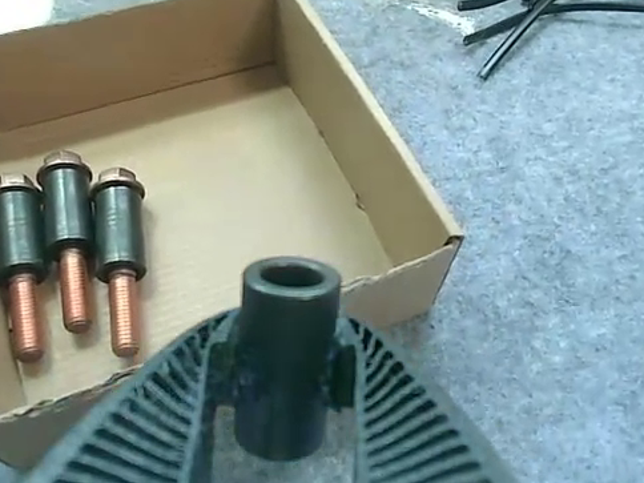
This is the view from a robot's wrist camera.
[INFO] camera range to the spot at pixel (407, 293): 20 centimeters
[INFO] nearer the camera, the spot at pixel (297, 51) or the spot at pixel (260, 431): The spot at pixel (260, 431)
[INFO] the spot at pixel (398, 398) depth (from camera): 10 centimeters
[INFO] sensor-to-spot at pixel (463, 382) distance: 22 centimeters
[INFO] camera proximity the spot at pixel (524, 273) vs the spot at pixel (423, 197): The spot at pixel (423, 197)
